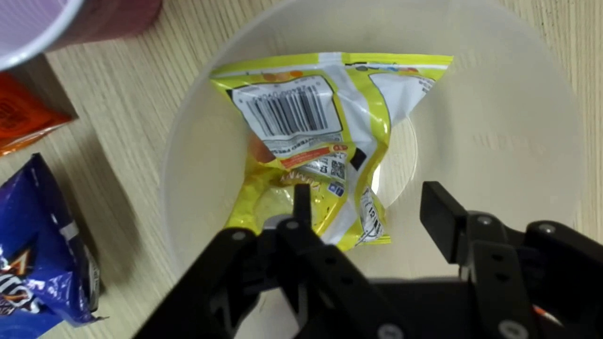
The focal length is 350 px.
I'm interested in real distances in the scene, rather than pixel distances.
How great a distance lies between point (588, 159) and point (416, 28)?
18.3cm

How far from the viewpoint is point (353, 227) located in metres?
0.203

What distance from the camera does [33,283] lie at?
0.658 feet

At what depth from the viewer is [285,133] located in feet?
0.557

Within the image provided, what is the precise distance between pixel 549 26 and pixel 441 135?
9.6cm

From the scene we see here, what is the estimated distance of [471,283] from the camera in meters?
0.095

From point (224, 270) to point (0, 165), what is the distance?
8.46 inches

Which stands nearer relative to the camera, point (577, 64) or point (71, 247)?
point (71, 247)

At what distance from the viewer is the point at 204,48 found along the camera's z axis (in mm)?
216

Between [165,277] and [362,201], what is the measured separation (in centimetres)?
16.0

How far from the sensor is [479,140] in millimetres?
223

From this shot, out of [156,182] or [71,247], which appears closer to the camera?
[71,247]

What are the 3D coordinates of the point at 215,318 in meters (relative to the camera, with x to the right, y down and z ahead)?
(-0.022, 0.037, 0.086)

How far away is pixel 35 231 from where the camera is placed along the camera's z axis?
19.3 cm

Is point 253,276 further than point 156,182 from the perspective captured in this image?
No

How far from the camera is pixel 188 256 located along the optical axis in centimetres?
17.2

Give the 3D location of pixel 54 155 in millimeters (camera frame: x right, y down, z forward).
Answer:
(-161, -10, 224)
